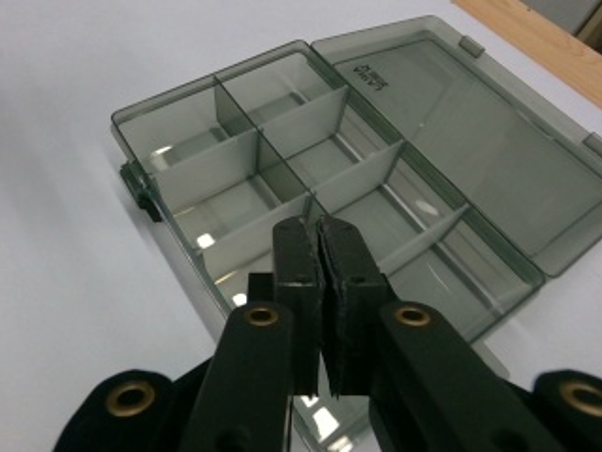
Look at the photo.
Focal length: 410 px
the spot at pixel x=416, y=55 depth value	32 cm.
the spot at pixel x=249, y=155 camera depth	23 cm.
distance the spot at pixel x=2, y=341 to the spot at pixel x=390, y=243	21 cm.
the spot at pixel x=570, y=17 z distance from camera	117 cm.
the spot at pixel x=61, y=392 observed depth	18 cm.
